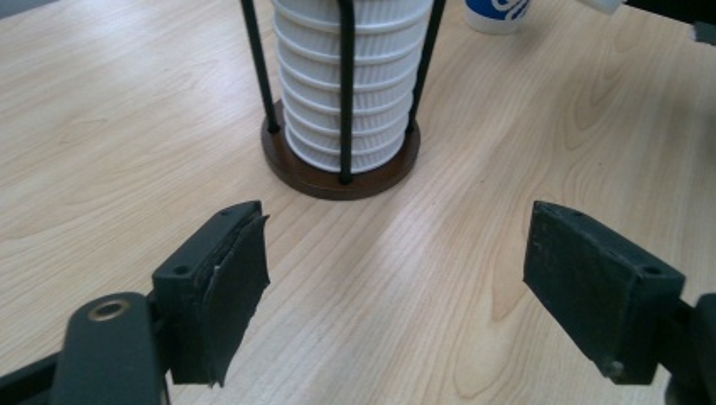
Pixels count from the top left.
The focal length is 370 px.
(1) So which is further, the point at (645, 257) or the point at (466, 59)?
Solution: point at (466, 59)
(2) What is the depth value of the point at (205, 210)? I need it in cm. Digits only.
Solution: 21.6
(3) For the log: distance between the point at (520, 171) and the point at (390, 218)? I need it in cm. Digits only.
Solution: 10.2
(4) How far is the point at (520, 171) from me, looking through this camera? I need it in cm. Digits only.
Solution: 25.1
(5) Length of the straight line joining the point at (466, 59) and the point at (546, 248)? I need it in cm. Digits only.
Solution: 28.5
(6) How far back from the lens is the point at (390, 218)? I need it in cm. Digits only.
Solution: 22.0
